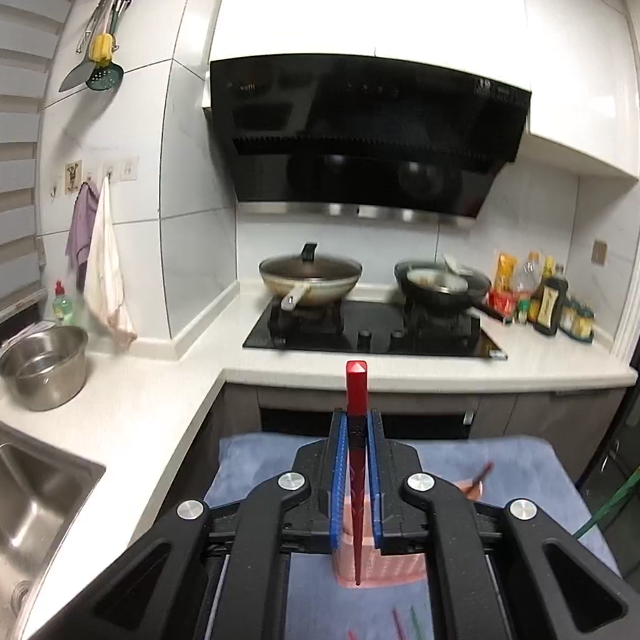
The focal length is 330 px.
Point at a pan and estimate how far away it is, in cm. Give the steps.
Location: (306, 278)
Edge pixels: (302, 249), (324, 304)
Apparent size = sqrt((324 - 302)**2 + (304 - 249)**2) = 59 px
Real size ~ 17.8 cm
Distance = focal length * real size / apparent size = 330 * 17.8 / 59 = 99.6 cm
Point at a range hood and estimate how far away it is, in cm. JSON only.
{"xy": [339, 133], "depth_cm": 79.5}
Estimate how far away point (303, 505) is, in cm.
7.2
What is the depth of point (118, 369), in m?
0.682
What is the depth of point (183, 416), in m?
0.577
